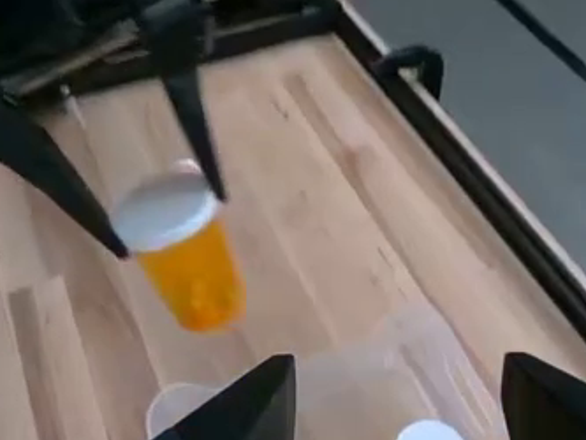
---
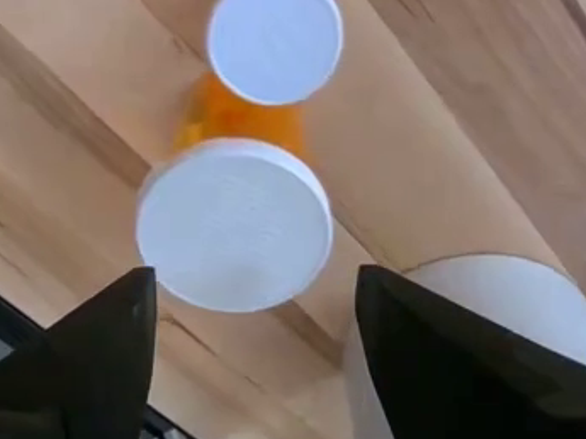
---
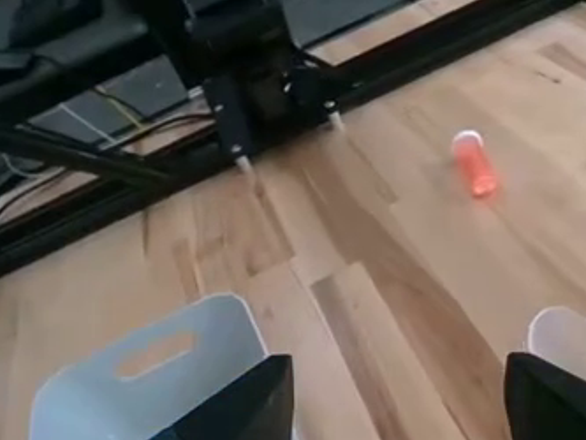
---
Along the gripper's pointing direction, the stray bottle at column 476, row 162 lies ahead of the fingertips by 37.2 centimetres.
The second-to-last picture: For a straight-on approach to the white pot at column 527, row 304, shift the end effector 9.8 centimetres right and 4.7 centimetres down.
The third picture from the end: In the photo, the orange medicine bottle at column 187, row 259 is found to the left of the gripper.
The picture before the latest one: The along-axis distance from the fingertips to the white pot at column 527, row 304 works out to 6.8 centimetres.
